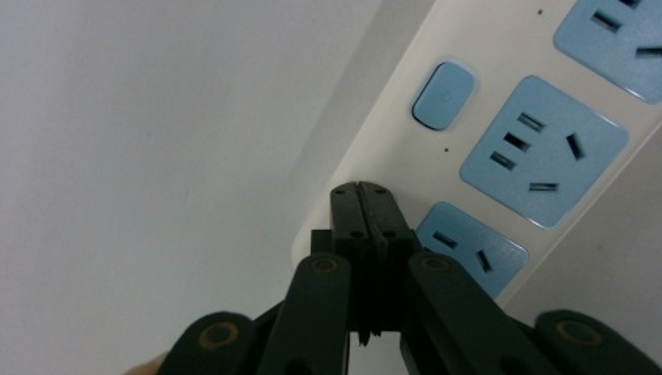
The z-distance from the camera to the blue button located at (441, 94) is 9.6 cm.
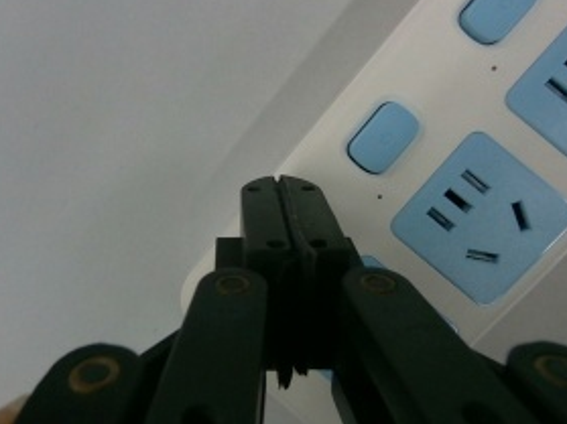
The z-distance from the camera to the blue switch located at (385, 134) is 11.3 cm.
